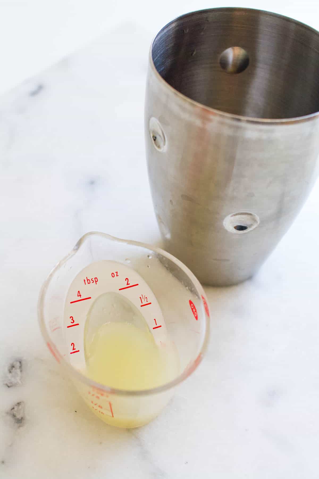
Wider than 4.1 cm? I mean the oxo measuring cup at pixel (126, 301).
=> yes
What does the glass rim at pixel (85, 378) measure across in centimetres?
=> around 5.8 cm
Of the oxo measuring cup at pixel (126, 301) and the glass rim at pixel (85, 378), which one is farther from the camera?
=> the oxo measuring cup
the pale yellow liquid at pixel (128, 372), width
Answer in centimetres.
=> around 3.8 cm
